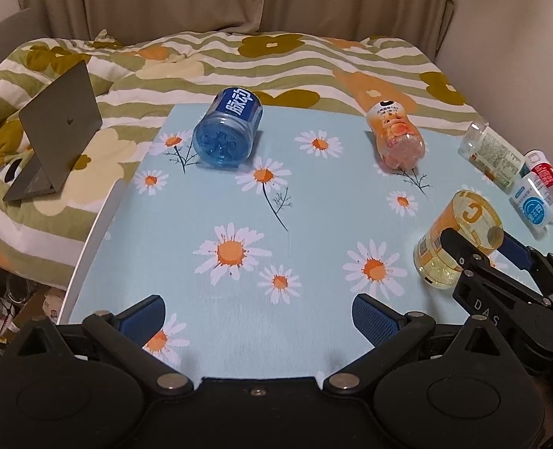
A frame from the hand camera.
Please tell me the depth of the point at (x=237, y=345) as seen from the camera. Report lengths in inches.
8.3 inches
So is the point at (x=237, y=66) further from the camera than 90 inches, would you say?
No
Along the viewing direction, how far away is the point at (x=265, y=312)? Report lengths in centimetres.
22.9 centimetres
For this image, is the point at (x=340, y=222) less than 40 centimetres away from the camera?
Yes
